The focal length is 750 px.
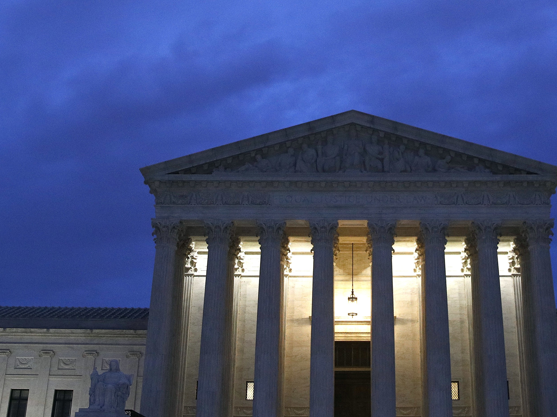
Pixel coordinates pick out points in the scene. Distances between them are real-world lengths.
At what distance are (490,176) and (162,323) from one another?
57.4 ft

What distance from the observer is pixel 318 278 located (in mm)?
36453

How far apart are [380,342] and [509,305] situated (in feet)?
39.9

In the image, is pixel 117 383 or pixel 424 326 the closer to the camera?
pixel 117 383

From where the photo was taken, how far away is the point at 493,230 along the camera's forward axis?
119ft

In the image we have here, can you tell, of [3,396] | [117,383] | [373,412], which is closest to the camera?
[117,383]

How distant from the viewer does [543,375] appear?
3380 centimetres

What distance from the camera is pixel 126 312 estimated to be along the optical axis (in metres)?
51.5

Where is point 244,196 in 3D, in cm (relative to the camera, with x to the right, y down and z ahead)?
(-164, -60, 3789)

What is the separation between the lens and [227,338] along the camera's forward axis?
38.4 meters

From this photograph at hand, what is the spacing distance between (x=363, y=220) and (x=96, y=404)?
1551 centimetres

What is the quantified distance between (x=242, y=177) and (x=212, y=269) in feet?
15.6

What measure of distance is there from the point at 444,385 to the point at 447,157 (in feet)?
37.3

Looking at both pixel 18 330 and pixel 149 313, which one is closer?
pixel 149 313

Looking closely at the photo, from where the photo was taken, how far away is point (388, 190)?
37373 mm

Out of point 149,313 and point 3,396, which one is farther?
point 3,396

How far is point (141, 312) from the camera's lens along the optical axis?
2003 inches

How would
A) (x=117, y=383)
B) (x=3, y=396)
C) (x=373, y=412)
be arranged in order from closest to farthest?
(x=117, y=383) < (x=373, y=412) < (x=3, y=396)

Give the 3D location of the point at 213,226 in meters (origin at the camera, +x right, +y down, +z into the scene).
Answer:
(-3.17, 0.88, 37.52)

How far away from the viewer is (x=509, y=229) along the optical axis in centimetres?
3768

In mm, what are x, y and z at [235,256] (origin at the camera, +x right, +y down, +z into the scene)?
(-2218, 2530, 40010)

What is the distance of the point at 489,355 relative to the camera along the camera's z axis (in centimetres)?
3436

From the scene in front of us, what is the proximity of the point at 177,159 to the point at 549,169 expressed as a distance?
18.6 m
